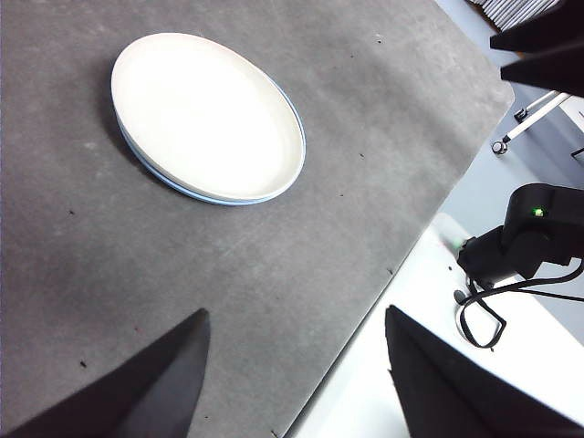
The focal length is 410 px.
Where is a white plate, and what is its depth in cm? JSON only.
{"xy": [207, 119], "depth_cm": 44.9}
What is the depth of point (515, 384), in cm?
49.7
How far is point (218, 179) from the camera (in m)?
0.419
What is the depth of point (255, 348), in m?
0.366
